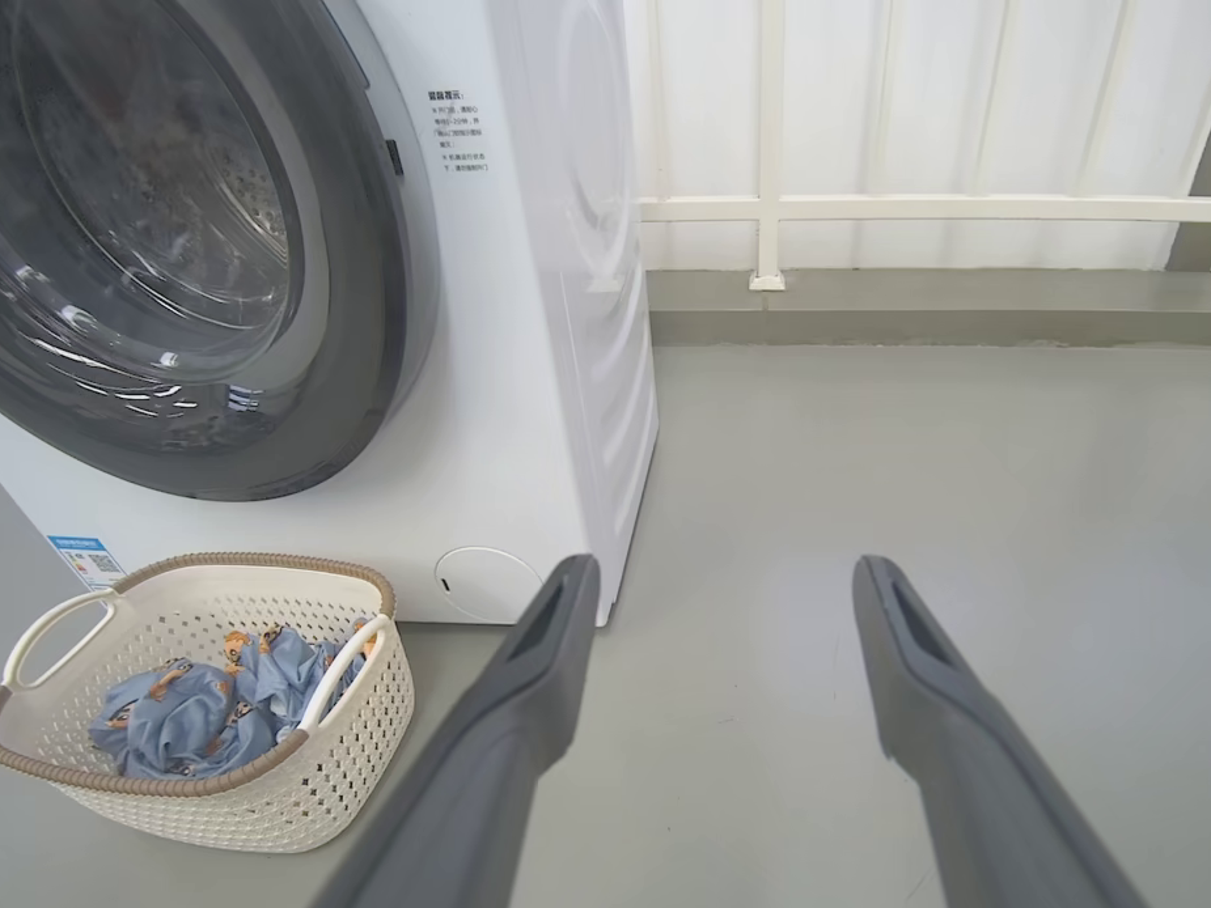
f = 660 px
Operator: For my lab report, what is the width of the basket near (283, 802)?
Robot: approx. 30.9 cm
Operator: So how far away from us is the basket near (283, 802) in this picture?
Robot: approx. 44.6 cm
